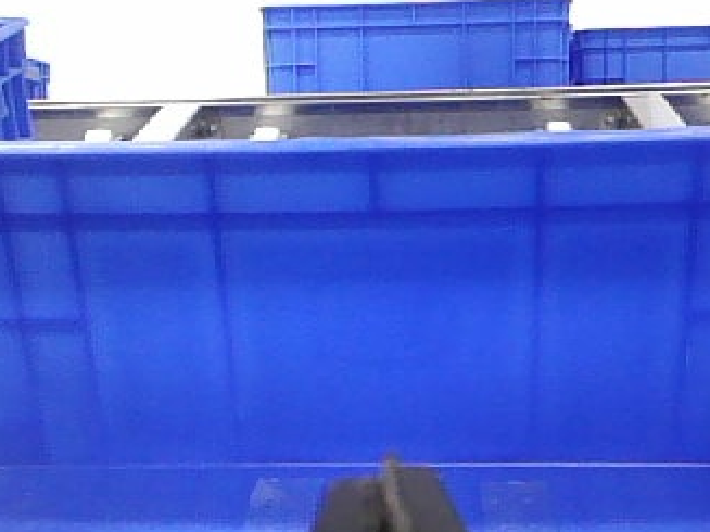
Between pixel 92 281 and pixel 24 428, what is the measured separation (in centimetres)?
8.7

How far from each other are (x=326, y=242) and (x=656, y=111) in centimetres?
69.9

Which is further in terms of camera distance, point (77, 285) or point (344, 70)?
point (344, 70)

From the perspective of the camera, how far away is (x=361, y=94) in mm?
1150

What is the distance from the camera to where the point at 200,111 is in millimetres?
1141

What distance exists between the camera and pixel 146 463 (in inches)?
20.20

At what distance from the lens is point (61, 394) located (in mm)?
501

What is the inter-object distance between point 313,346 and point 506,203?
0.109m

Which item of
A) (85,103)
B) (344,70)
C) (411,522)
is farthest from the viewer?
(344,70)

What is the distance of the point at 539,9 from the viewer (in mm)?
1486

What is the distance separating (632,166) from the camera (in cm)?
44.4

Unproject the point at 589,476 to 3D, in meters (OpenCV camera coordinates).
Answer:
(0.108, 0.097, 0.491)

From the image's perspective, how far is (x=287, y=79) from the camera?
5.004 ft

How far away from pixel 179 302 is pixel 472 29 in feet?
3.617

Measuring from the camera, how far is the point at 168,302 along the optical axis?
0.480 meters

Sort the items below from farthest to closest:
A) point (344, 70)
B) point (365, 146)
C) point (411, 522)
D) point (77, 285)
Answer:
point (344, 70), point (77, 285), point (365, 146), point (411, 522)

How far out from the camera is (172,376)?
49.4 cm

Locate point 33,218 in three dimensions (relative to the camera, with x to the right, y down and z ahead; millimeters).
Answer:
(-140, -21, 469)

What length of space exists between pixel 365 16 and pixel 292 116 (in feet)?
1.377

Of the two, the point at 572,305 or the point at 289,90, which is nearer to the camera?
the point at 572,305

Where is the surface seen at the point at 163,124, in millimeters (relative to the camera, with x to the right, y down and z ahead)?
(-194, -143, 1086)

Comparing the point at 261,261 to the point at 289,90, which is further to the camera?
the point at 289,90

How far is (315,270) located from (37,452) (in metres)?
0.166
